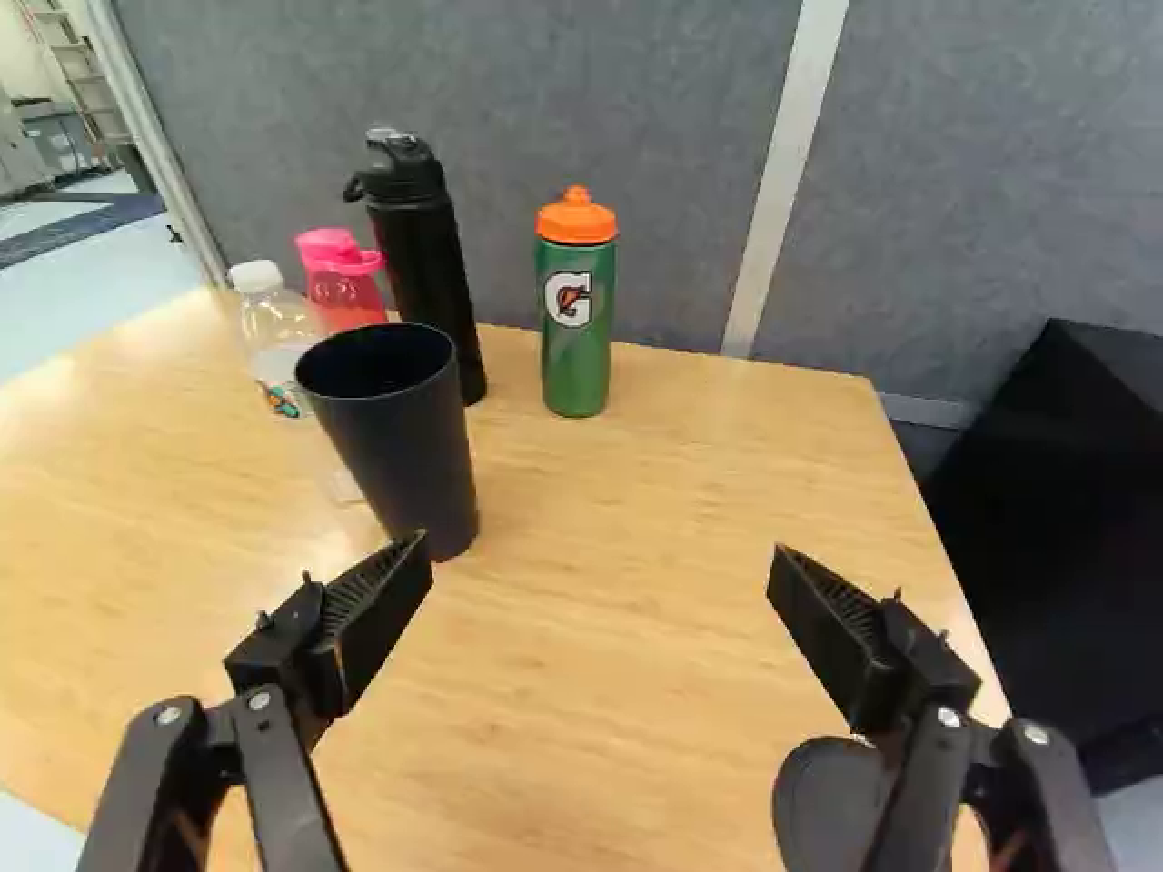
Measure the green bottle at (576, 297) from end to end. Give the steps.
Real span ≈ 21.8 cm
Edges: (576, 186), (576, 416)
Span in pixels = 416 - 186 = 230 px
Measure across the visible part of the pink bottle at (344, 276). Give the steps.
Real span ≈ 6.9 cm
Edges: (307, 284), (379, 270)
Span in pixels = √((379 - 307)² + (284 - 270)²) = 73 px
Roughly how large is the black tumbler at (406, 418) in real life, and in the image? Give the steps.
Real span ≈ 17.0 cm
Edges: (356, 330), (473, 537)
Span in pixels = √((473 - 356)² + (537 - 330)²) = 238 px
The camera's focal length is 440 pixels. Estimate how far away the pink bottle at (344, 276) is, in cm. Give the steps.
Distance = focal length · real span / span in pixels = 440 · 6.9 / 73 = 41.6 cm
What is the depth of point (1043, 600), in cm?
43.9
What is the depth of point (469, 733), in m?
0.261
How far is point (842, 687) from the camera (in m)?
0.129
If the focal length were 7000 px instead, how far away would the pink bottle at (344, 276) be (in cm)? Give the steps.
Distance = focal length · real span / span in pixels = 7000 · 6.9 / 73 = 661.6 cm
